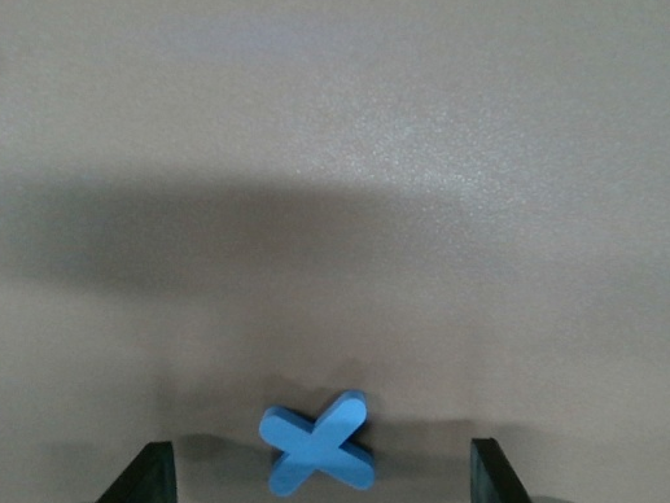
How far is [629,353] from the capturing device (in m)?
0.15

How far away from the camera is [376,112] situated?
5.55 inches

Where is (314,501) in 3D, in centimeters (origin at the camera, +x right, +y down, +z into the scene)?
(-0.6, 7.8, 15.4)

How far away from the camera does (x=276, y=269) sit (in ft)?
0.48

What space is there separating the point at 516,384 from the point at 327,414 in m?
0.06

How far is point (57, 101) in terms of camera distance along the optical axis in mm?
139

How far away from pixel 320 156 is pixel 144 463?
9.6 cm

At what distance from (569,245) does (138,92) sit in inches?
5.13

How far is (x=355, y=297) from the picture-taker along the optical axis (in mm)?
147

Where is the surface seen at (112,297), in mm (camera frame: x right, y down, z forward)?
(-64, 13, 146)

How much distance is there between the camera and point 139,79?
0.456ft

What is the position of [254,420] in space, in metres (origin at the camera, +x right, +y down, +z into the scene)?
(-0.024, 0.051, 0.151)

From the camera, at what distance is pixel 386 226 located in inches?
5.69

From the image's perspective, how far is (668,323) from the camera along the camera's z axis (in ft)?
0.49

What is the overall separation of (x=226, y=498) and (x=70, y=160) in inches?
4.30

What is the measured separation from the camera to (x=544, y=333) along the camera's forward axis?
0.488 feet

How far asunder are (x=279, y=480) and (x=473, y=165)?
0.11 meters
